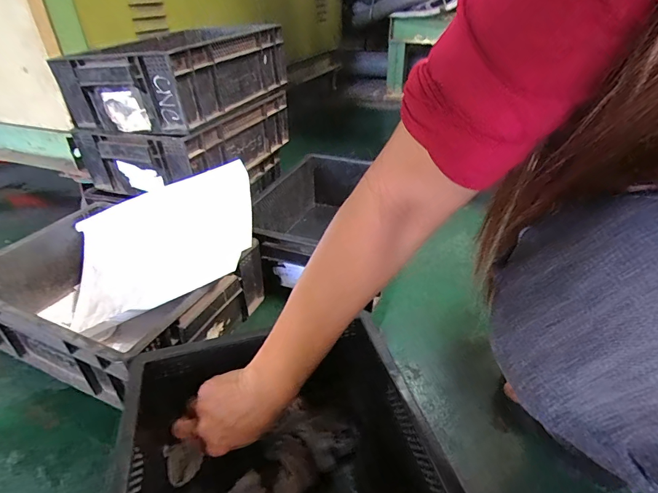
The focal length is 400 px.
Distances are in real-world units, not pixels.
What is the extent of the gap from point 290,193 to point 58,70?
16.63 inches

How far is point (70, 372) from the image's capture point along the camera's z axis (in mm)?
501

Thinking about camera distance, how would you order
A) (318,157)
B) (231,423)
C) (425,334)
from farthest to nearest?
(318,157), (425,334), (231,423)

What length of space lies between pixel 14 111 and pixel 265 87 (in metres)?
0.458

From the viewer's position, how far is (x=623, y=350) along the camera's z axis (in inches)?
5.35

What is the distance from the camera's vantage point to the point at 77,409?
478 millimetres

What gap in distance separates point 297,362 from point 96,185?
1.940ft

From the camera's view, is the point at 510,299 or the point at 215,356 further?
the point at 215,356

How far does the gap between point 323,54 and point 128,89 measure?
45.68 inches

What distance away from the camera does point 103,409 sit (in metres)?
0.476

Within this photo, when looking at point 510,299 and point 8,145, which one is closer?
point 510,299

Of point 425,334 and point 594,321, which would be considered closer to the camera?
point 594,321

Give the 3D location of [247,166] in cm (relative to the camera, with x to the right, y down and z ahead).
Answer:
(-15.7, -15.5, 76.5)

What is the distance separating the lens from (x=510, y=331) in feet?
0.588

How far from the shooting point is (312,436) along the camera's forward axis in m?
0.406

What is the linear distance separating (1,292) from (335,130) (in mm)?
1294

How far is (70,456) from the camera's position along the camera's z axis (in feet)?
1.412

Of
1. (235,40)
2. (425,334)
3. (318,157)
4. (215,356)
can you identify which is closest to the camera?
(215,356)

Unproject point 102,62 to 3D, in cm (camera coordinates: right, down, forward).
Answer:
(-33.0, -26.8, 57.7)

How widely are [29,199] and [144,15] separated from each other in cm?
60.7

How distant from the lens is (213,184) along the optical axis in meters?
0.613

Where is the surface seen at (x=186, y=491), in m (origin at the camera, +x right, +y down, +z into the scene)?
(-0.138, 0.236, 0.382)

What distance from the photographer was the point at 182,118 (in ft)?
1.934
